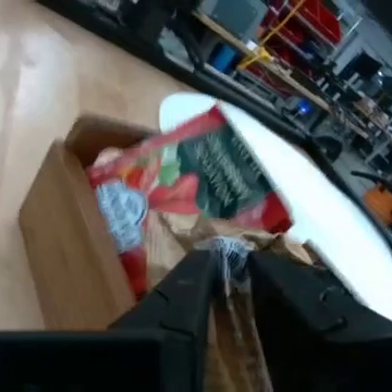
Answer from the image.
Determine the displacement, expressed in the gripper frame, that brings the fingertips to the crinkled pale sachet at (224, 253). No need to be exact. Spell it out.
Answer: zero centimetres to the left, then one centimetre up, then one centimetre back
